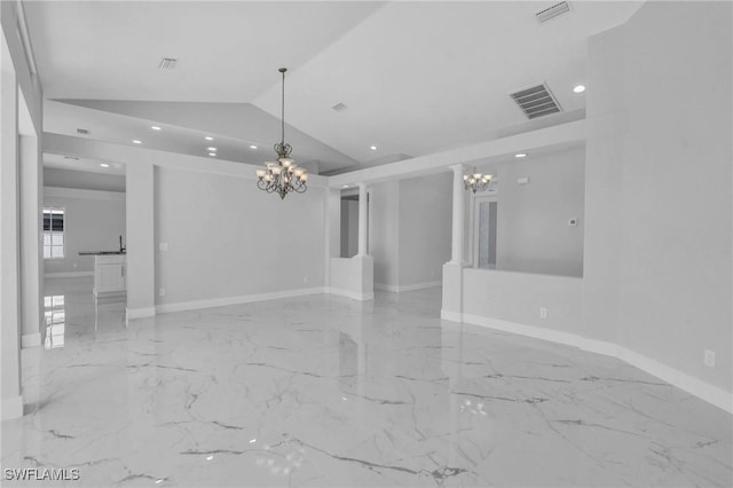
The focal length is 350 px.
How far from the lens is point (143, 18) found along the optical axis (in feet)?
11.3

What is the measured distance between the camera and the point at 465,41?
4.36m

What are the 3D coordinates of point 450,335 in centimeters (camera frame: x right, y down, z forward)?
(112, 121, 470)

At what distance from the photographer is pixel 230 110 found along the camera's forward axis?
639 cm

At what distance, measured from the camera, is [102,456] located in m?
2.06

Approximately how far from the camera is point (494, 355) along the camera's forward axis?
12.7ft

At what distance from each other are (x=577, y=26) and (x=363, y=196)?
14.5ft

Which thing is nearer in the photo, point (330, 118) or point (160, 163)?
point (160, 163)

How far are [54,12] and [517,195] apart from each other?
6.25 meters

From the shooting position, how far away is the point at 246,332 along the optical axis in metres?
4.71

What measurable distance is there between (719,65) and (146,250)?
6.98 metres

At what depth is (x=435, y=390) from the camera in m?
2.98

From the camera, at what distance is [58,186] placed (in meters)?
10.2

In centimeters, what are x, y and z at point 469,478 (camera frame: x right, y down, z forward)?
(55, 125, 189)

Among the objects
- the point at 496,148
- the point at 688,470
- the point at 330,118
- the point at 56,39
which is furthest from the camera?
the point at 330,118

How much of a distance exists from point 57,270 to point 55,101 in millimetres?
7805

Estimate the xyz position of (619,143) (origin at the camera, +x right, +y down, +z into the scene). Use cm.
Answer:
(266, -105, 373)

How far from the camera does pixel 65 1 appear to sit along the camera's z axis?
301cm

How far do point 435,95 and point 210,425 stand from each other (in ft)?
17.2

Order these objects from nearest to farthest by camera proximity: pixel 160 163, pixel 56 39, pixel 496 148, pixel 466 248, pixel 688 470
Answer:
pixel 688 470 < pixel 56 39 < pixel 496 148 < pixel 160 163 < pixel 466 248

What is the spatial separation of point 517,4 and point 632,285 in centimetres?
314

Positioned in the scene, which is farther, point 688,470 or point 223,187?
point 223,187
